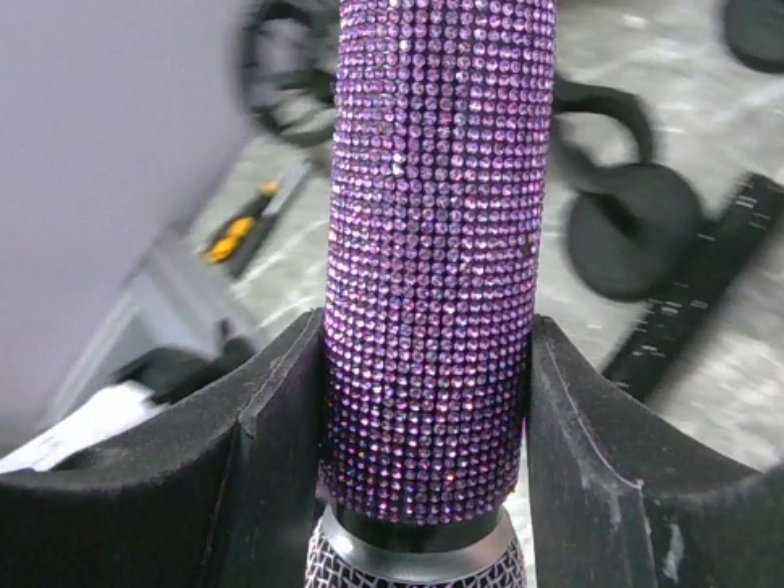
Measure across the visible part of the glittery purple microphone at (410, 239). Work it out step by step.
Physical size ≈ 3.7 cm
Edge pixels: (329, 235), (539, 246)
Size in the image = √((539 - 329)² + (246 - 235)²) = 210 px
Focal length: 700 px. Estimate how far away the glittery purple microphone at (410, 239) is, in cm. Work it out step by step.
Depth = focal length × physical size / size in the image = 700 × 3.7 / 210 = 12.3 cm
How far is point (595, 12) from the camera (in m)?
0.616
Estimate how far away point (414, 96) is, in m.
0.113
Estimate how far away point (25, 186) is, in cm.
67.7
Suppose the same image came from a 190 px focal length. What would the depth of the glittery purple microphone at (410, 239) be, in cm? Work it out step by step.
Depth = focal length × physical size / size in the image = 190 × 3.7 / 210 = 3.3 cm
